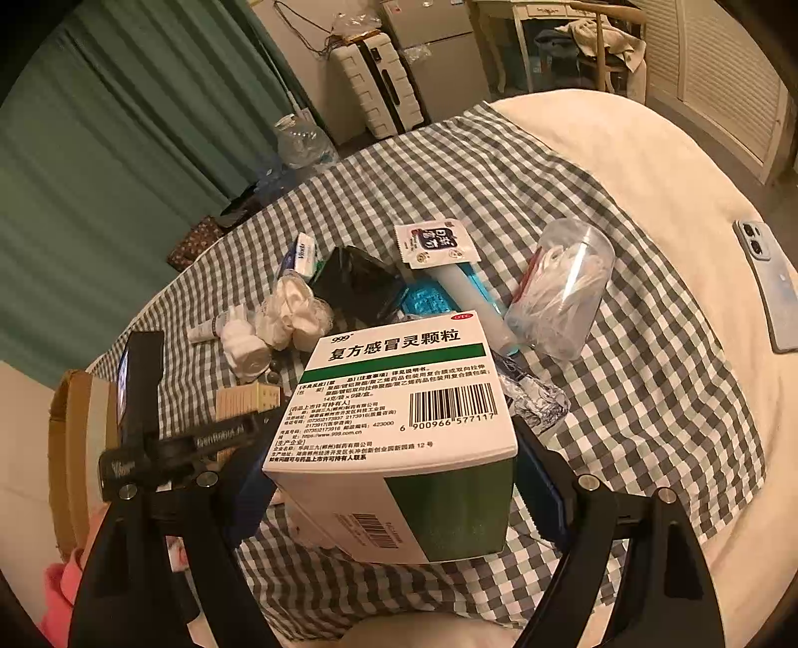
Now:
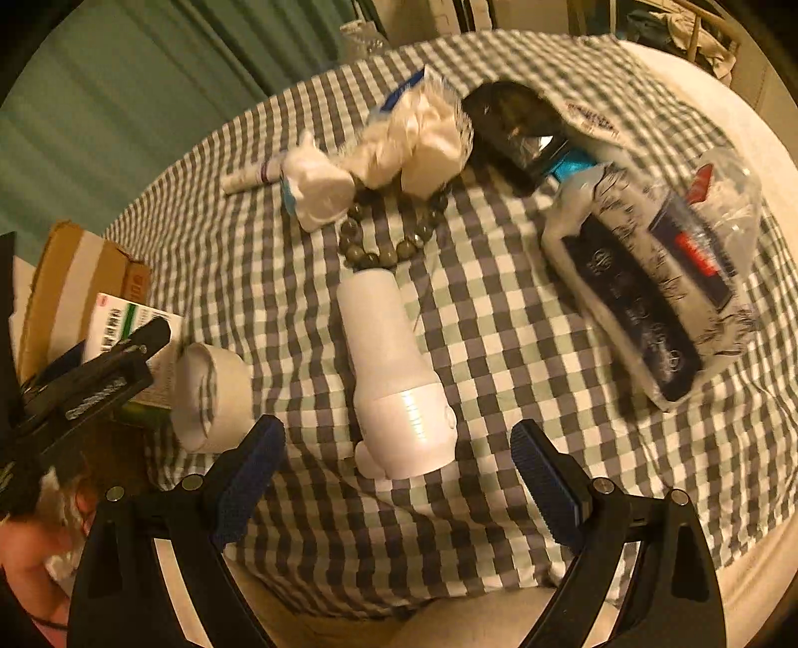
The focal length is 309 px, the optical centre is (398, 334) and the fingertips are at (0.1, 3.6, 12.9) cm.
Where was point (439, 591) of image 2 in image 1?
[381, 606]
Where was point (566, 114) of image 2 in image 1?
[405, 250]
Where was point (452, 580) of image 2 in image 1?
[386, 598]
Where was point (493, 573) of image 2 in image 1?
[412, 591]
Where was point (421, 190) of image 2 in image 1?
[307, 349]
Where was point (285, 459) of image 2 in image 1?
[259, 532]
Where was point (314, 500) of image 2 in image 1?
[282, 557]
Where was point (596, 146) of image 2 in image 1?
[433, 271]
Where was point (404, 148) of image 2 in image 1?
[284, 329]
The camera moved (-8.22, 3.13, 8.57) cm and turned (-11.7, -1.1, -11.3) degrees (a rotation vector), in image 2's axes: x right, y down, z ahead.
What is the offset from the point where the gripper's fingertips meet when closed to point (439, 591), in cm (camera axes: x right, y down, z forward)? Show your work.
Match in image 1: (381, 606)
Lens distortion: too large to triangulate
Depth ≈ 11.4 cm
Right of the camera ≈ 2.1 cm
Down from the camera ≈ 13.0 cm
From the fingertips = (right, down, depth) - fingertips = (2.1, 13.0, 11.4) - (0.1, 3.6, 12.9) = (2.0, 9.4, -1.5) cm
Is that point where the fingertips would close? no
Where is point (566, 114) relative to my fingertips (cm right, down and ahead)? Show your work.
Match in image 1: (405, 250)
Lens distortion: too large to triangulate
Depth ≈ 13.8 cm
Right of the camera ≈ 10.9 cm
Down from the camera ≈ -14.3 cm
From the fingertips = (right, down, depth) - fingertips = (10.9, -14.3, 13.8) - (0.1, 3.6, 12.9) = (10.8, -17.9, 0.9) cm
Is that point where the fingertips would close? no
